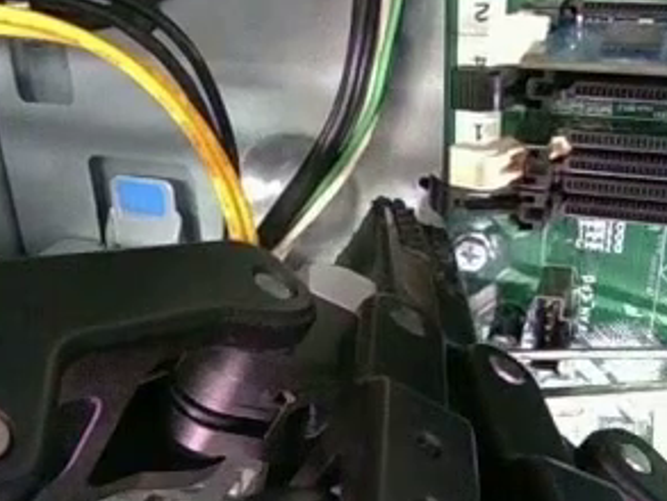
1. between the point at (347, 408) and the point at (203, 71) which is further from camera
It's the point at (203, 71).
2. Check: the point at (640, 101) nearer than 300 mm to camera? Return a boolean.
true
3. Which lies at the greater depth: the point at (48, 233) or the point at (285, 110)?
The point at (48, 233), by depth.
